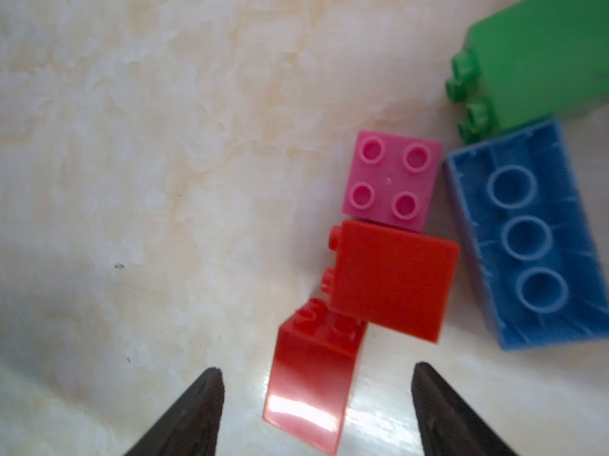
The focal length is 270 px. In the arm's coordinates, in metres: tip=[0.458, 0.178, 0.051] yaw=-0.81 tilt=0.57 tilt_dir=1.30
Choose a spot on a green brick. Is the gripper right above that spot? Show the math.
Green brick: at (557, 62)
Where the gripper would land: (324, 373)
Error right in the image ≈ 0.070 m
Error up in the image ≈ 0.094 m
Image right, in the arm's axes = (cos(yaw), sin(yaw)) = (cos(-0.81), sin(-0.81)) = (0.689, -0.724)
Image up, in the arm's axes = (-sin(yaw), cos(yaw)) = (0.724, 0.689)
Move = error right × image right + error up × image up = 0.070 × (0.689, -0.724) + 0.094 × (0.724, 0.689) = (0.116, 0.014) m
Goal = tip + move = (0.458, 0.178) + (0.116, 0.014) = (0.574, 0.192) m
Distance to move = √(0.116² + 0.014²) = 0.117 m
Lined up (within 0.02 m)? 0.117 ≥ 0.02, so no
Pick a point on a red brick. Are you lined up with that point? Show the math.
Red brick: at (313, 384)
Where the gripper would land: (324, 373)
Error right in the image ≈ -0.004 m
Error up in the image ≈ -0.004 m
Image right, in the arm's axes = (cos(yaw), sin(yaw)) = (cos(-0.81), sin(-0.81)) = (0.689, -0.724)
Image up, in the arm's axes = (-sin(yaw), cos(yaw)) = (0.724, 0.689)
Move = error right × image right + error up × image up = -0.004 × (0.689, -0.724) + (-0.004) × (0.724, 0.689) = (-0.006, 0.000) m
Goal = tip + move = (0.458, 0.178) + (-0.006, 0.000) = (0.452, 0.178) m
Distance to move = √((-0.006)² + 0.000²) = 0.006 m
Lined up (within 0.02 m)? 0.006 < 0.02, so yes
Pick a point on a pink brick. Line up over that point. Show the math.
Pink brick: at (393, 179)
Where the gripper would land: (324, 373)
Error right in the image ≈ 0.025 m
Error up in the image ≈ 0.069 m
Image right, in the arm's axes = (cos(yaw), sin(yaw)) = (cos(-0.81), sin(-0.81)) = (0.689, -0.724)
Image up, in the arm's axes = (-sin(yaw), cos(yaw)) = (0.724, 0.689)
Move = error right × image right + error up × image up = 0.025 × (0.689, -0.724) + 0.069 × (0.724, 0.689) = (0.067, 0.029) m
Goal = tip + move = (0.458, 0.178) + (0.067, 0.029) = (0.525, 0.207) m
Distance to move = √(0.067² + 0.029²) = 0.073 m
Lined up to begin with (within 0.02 m)? 0.073 ≥ 0.02, so no
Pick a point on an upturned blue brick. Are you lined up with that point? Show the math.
Upturned blue brick: at (532, 235)
Where the gripper would land: (324, 373)
Error right in the image ≈ 0.069 m
Error up in the image ≈ 0.049 m
Image right, in the arm's axes = (cos(yaw), sin(yaw)) = (cos(-0.81), sin(-0.81)) = (0.689, -0.724)
Image up, in the arm's axes = (-sin(yaw), cos(yaw)) = (0.724, 0.689)
Move = error right × image right + error up × image up = 0.069 × (0.689, -0.724) + 0.049 × (0.724, 0.689) = (0.083, -0.016) m
Goal = tip + move = (0.458, 0.178) + (0.083, -0.016) = (0.541, 0.162) m
Distance to move = √(0.083² + (-0.016)²) = 0.085 m
Lined up (within 0.02 m)? 0.085 ≥ 0.02, so no
